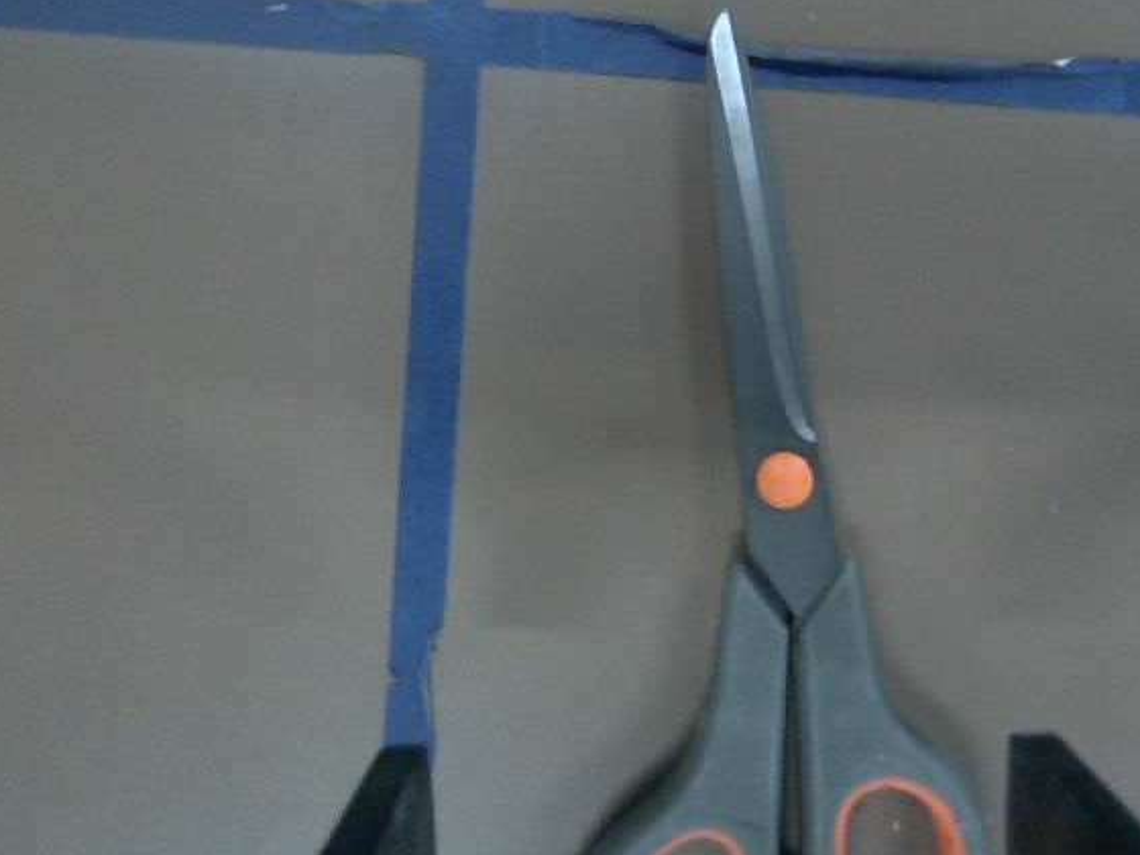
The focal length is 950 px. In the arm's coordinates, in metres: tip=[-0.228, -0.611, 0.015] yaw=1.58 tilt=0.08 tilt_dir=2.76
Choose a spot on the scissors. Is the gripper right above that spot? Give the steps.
Scissors: at (776, 479)
Spot straight below the gripper: (708, 737)
Error right in the image ≈ 0.013 m
Error up in the image ≈ 0.046 m
Image right, in the arm's axes = (cos(yaw), sin(yaw)) = (cos(1.58), sin(1.58)) = (-0.009, 1.000)
Image up, in the arm's axes = (-sin(yaw), cos(yaw)) = (-1.000, -0.009)
Move = error right × image right + error up × image up = 0.013 × (-0.009, 1.000) + 0.046 × (-1.000, -0.009) = (-0.046, 0.013) m
Goal = tip + move = (-0.228, -0.611) + (-0.046, 0.013) = (-0.274, -0.598) m
Distance to move = √((-0.046)² + 0.013²) = 0.048 m
Lined up (within 0.02 m)? 0.048 ≥ 0.02, so no
